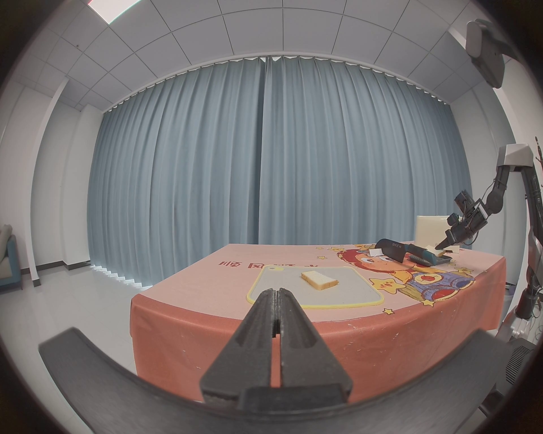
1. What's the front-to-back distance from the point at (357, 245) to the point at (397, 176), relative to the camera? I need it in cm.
Around 47.4 centimetres deeper.
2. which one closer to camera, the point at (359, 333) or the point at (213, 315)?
It looks like the point at (359, 333) is nearer.
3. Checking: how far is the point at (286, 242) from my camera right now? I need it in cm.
Looks like 122.6 centimetres.
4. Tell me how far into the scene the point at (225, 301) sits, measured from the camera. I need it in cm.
Estimated at 22.9 centimetres.
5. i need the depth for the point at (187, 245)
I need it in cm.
Looks like 130.9 centimetres.
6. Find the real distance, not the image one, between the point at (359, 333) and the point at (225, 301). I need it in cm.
~21.4 centimetres
